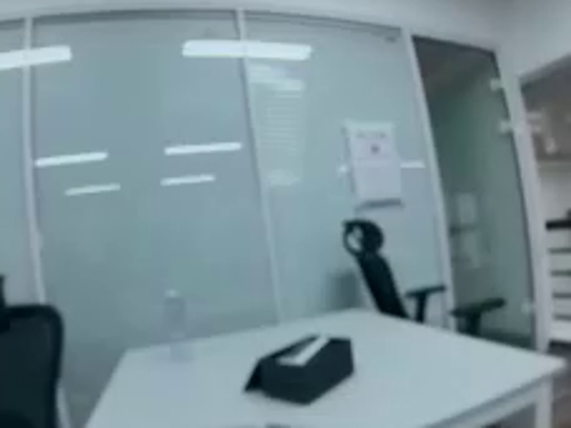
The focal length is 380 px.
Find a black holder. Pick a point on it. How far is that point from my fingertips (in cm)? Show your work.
Where the fingertips would meet: at (238, 426), depth ≈ 10.7 cm
Black holder: at (276, 376), depth ≈ 78.4 cm
Ahead = object depth − fingertip depth = 78.4 − 10.7 = 67.7 cm
Right of the fingertips ≈ 3.9 cm
Down from the fingertips ≈ 22.1 cm
Distance = √(ahead² + right² + down²) = √(67.7² + 3.9² + 22.1²) = 71.3 cm
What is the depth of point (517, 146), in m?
2.406
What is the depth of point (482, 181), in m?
2.454
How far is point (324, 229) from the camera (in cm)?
194.4
